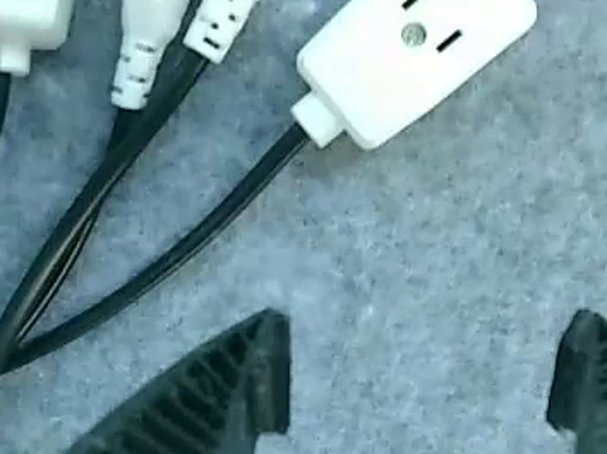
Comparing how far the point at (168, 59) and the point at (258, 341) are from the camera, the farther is the point at (168, 59).
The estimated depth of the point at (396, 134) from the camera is 0.184 metres.
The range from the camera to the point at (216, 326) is 0.188 metres.
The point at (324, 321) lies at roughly 0.187 metres from the camera.
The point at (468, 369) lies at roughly 0.188 metres from the camera.
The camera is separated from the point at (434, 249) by 0.186 metres.
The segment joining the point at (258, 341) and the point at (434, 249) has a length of 0.079 metres.
